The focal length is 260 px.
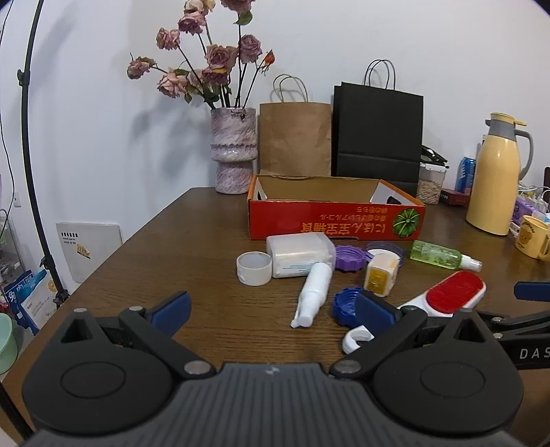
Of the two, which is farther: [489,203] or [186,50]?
[186,50]

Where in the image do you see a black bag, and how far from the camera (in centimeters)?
(376, 134), 61.9 centimeters

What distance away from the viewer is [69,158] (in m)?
0.776

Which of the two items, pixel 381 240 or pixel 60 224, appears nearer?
pixel 381 240

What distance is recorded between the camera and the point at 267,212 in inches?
16.18

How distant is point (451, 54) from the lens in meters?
0.572

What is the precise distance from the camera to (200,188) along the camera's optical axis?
0.767m

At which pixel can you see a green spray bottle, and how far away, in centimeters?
[443, 254], 33.6 centimeters

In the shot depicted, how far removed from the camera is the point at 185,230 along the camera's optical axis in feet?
1.548

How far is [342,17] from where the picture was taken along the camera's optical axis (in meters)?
0.571

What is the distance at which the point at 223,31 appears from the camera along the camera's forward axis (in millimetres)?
608

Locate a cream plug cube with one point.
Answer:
(380, 277)

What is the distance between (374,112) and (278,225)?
44.0 centimetres

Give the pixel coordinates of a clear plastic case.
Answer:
(299,253)

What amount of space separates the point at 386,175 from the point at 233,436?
0.721m

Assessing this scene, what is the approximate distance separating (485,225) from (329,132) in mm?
495

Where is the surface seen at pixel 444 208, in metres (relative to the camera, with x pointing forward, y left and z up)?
(0.652, -0.518, 0.062)

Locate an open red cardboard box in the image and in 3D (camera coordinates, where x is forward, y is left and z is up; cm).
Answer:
(335, 220), at (41.9, -10.4, 1.4)

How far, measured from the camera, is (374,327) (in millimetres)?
111

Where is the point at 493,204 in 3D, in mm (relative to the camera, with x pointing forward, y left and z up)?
(460, -545, 62)

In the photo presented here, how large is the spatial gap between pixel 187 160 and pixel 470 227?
85.6cm

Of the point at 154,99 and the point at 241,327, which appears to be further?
the point at 154,99

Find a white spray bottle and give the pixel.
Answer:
[313, 289]
